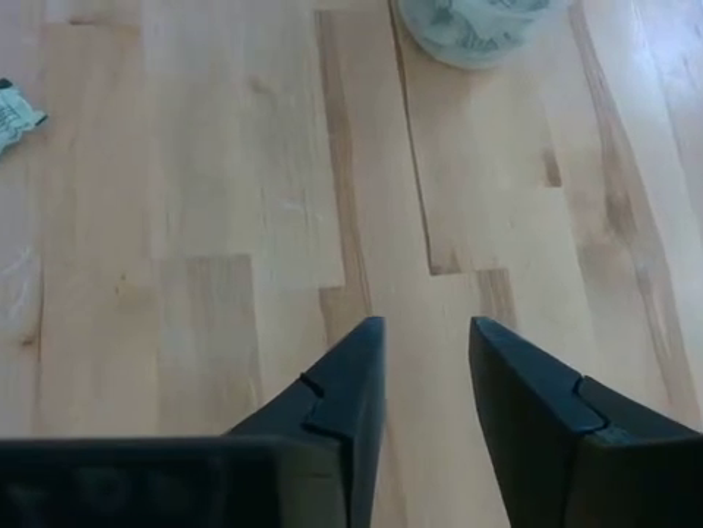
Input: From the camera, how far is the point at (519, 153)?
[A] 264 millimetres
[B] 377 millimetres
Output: A
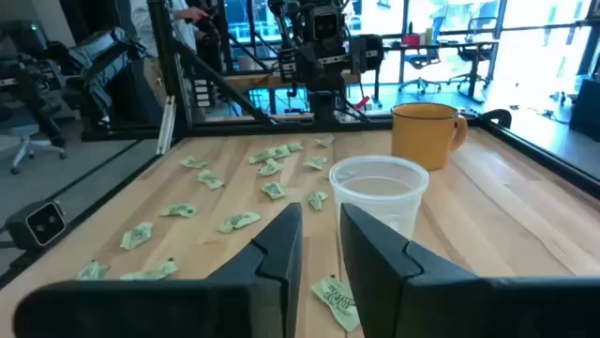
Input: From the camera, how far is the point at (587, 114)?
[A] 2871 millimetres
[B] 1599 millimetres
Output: A
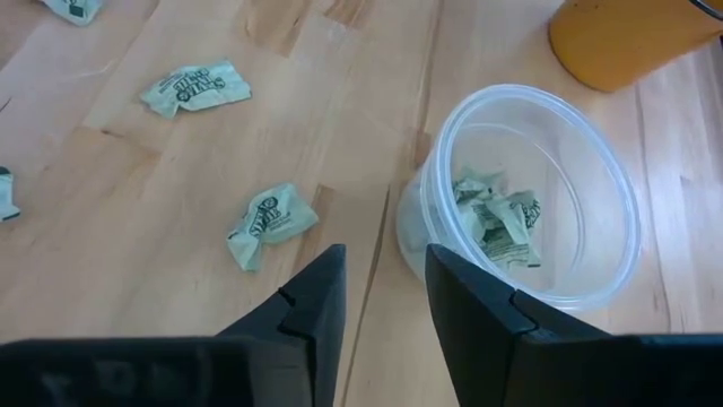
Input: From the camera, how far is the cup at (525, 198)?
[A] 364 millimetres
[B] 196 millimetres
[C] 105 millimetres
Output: B
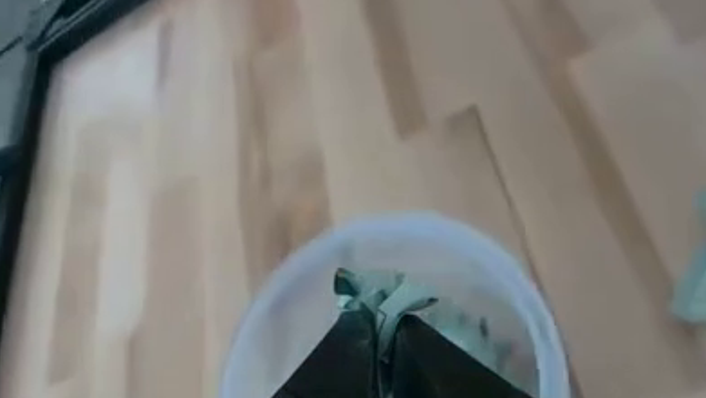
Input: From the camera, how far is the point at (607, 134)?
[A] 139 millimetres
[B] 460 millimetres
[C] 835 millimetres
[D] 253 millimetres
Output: D
